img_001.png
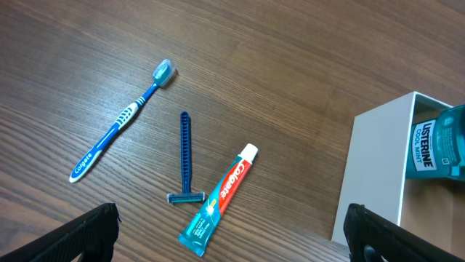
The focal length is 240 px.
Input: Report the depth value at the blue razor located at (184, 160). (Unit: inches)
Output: 11.6 inches
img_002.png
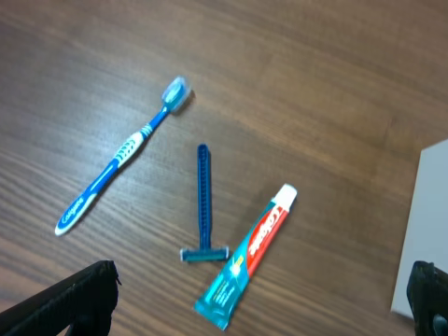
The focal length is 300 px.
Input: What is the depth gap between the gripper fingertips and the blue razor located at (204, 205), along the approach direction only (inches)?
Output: 7.1 inches
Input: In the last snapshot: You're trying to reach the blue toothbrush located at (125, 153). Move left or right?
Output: left
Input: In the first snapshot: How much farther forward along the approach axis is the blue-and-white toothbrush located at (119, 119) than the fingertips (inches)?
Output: 7.6 inches
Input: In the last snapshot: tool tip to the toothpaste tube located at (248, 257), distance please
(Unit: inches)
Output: 7.6 inches
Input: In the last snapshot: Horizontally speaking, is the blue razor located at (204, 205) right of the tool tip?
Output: nope
